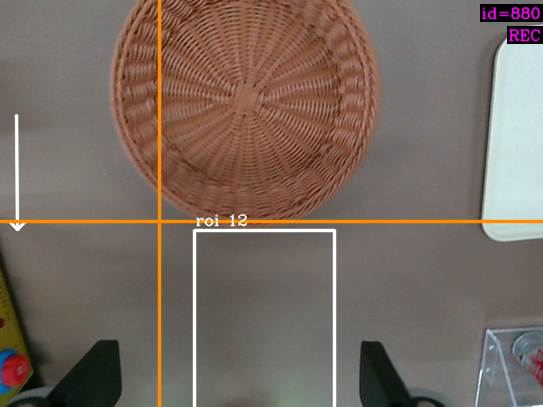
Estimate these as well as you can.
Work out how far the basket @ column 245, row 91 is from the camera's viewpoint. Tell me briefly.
Looks like 19.1 inches.

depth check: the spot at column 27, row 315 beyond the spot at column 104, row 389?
Yes.

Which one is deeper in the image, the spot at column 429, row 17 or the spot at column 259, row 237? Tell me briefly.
The spot at column 259, row 237 is deeper.

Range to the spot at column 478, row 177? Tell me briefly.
Looks like 20.9 inches.

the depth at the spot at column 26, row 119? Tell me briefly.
The spot at column 26, row 119 sits about 20.2 inches away.

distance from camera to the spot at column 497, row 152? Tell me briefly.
It's roughly 20.3 inches from the lens.

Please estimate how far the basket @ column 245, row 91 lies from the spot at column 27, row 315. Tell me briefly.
That's roughly 18.4 inches.

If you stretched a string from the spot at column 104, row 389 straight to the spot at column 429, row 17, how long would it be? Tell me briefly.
Somewhere around 19.4 inches.

